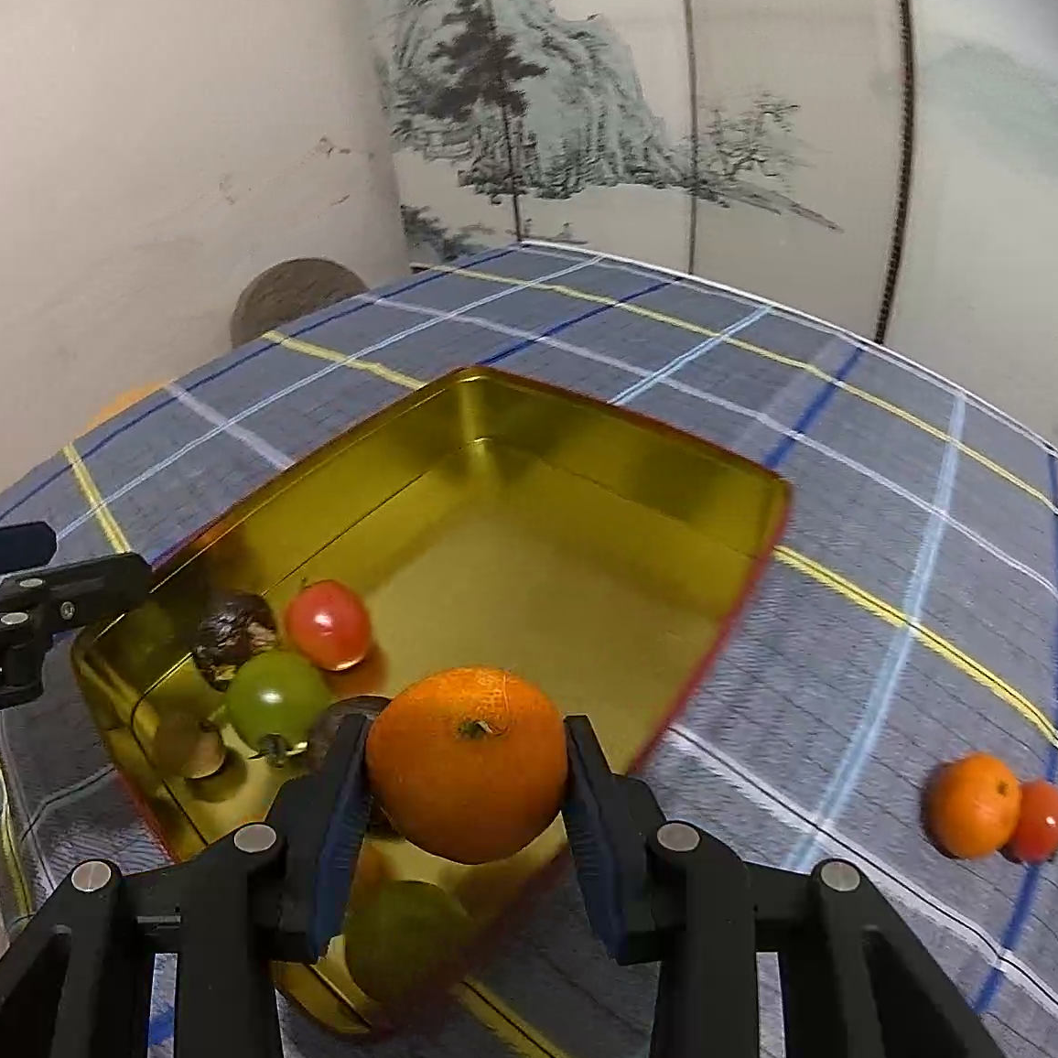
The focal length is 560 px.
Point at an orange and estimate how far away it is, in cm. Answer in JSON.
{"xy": [464, 755], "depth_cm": 9.4}
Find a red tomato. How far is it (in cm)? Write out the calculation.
Location: (327, 622)
Edges: (298, 593), (363, 658)
Apparent span = √((363 − 298)² + (658 − 593)²) = 92 px
Physical span ≈ 3.4 cm
Distance from the camera = focal length × physical span ÷ apparent span = 560 × 3.4 ÷ 92 = 20.7 cm
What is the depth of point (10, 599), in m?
0.105
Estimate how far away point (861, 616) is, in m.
0.199
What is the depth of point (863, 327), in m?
0.617
